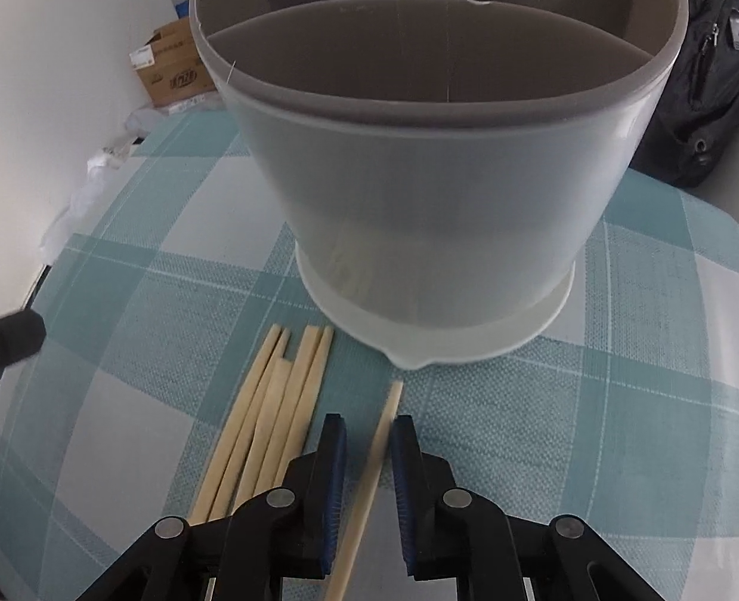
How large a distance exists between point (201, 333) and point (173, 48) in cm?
98.6

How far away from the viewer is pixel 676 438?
0.341 feet

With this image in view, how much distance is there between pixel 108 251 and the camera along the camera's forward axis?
0.182 meters

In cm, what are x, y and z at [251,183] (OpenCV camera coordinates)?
(-6.5, -6.6, 19.2)

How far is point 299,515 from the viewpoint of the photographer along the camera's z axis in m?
0.070

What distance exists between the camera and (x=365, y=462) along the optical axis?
0.119m

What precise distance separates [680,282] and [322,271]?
17.4cm

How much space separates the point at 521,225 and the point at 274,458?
0.109 m

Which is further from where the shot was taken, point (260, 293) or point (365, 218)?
point (260, 293)

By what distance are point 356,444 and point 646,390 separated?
0.120 metres

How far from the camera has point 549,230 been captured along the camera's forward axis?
68mm

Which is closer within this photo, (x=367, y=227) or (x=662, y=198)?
(x=367, y=227)

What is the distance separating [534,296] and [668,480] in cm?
9.9

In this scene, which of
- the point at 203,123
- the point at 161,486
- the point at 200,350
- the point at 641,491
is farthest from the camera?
the point at 203,123

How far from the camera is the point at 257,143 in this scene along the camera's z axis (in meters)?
0.068

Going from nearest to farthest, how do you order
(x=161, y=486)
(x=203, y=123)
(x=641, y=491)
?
(x=641, y=491), (x=161, y=486), (x=203, y=123)

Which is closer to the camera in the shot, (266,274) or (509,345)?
(509,345)

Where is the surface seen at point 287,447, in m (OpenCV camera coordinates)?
(-0.029, 0.052, 0.121)

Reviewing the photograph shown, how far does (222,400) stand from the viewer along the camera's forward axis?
13.4cm

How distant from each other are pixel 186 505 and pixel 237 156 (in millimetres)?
193

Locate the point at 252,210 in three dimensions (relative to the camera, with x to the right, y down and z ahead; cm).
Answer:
(-6.0, -4.7, 18.1)

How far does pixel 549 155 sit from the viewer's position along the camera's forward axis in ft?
0.159

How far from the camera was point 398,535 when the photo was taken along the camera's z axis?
0.105 metres
